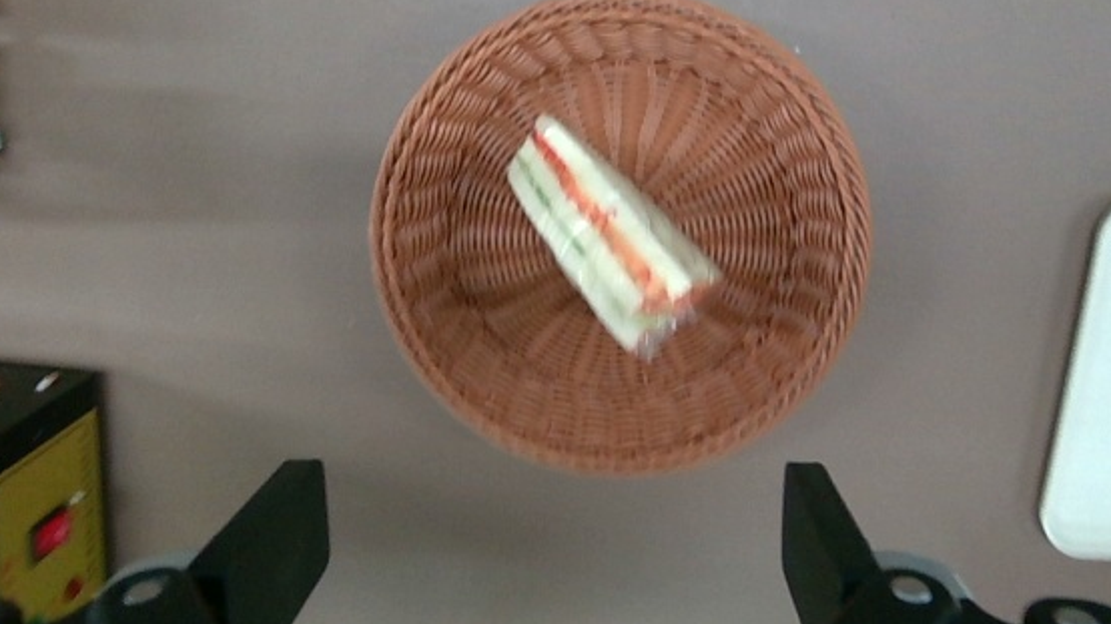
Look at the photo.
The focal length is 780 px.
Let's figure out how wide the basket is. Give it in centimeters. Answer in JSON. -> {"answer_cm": 29.0}
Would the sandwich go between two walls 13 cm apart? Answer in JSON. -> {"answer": true}
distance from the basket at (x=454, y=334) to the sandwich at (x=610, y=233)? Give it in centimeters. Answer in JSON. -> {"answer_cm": 14.8}
